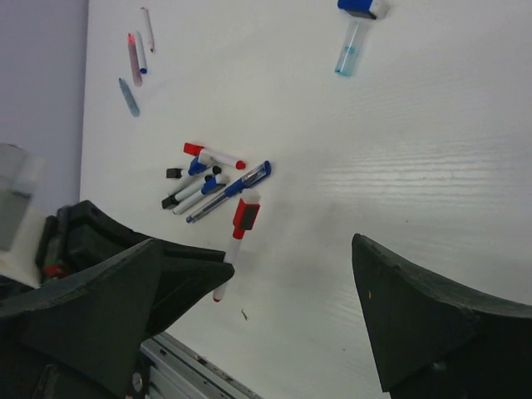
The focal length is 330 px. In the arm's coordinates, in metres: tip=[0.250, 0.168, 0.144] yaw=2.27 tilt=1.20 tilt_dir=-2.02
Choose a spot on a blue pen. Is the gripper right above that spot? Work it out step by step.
Blue pen: at (261, 172)
Going straight down, the gripper lands at: (382, 244)
Offset right in the picture ≈ -0.111 m
Offset up in the picture ≈ 0.068 m
Picture right, in the arm's axes = (cos(yaw), sin(yaw)) = (cos(2.27), sin(2.27)) = (-0.644, 0.765)
Picture up, in the arm's axes = (-sin(yaw), cos(yaw)) = (-0.765, -0.644)
Move = offset right × picture right + offset up × picture up = -0.111 × (-0.644, 0.765) + 0.068 × (-0.765, -0.644) = (0.019, -0.129) m
Goal = tip + move = (0.250, 0.168) + (0.019, -0.129) = (0.269, 0.039) m
Distance to move = √(0.019² + (-0.129)²) = 0.130 m
Lined up (within 0.02 m)? 0.130 ≥ 0.02, so no
